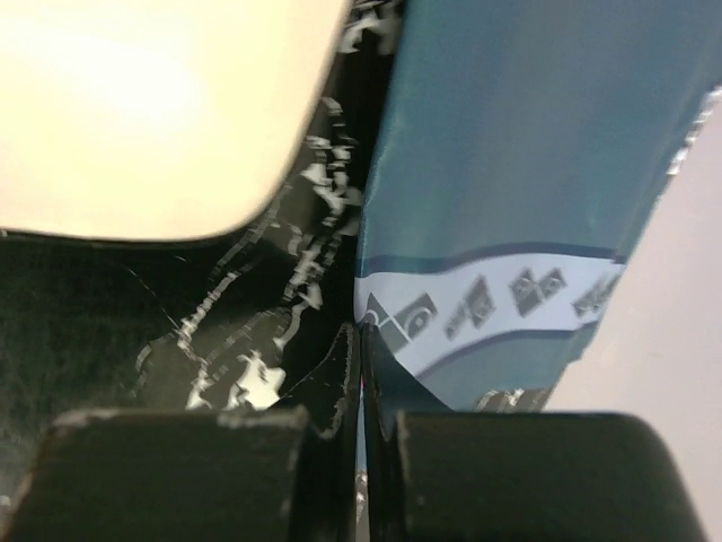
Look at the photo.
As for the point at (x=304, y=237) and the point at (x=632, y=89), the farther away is the point at (x=632, y=89).
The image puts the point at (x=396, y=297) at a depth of 17 centimetres.
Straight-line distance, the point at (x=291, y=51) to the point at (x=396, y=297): 10 centimetres.
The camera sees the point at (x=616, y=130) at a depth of 20 centimetres.
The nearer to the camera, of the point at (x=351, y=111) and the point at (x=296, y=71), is the point at (x=296, y=71).
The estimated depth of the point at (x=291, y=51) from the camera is 8 centimetres.
